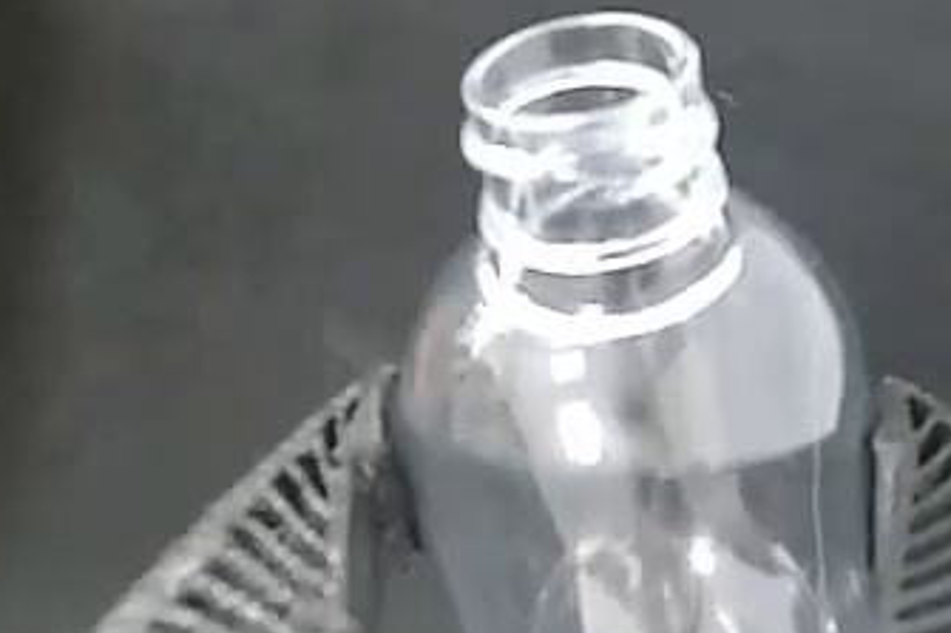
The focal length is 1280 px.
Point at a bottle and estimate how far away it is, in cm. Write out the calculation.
Location: (631, 424)
Endpoints: (414, 486), (866, 471)
Size in pixels = sqrt((866 - 414)^2 + (486 - 471)^2) = 452 px
Physical size: about 4.3 cm
Distance = focal length * physical size / size in pixels = 1280 * 4.3 / 452 = 12.2 cm
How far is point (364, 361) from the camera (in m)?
0.247
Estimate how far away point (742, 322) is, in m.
0.117
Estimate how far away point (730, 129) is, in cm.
26.5
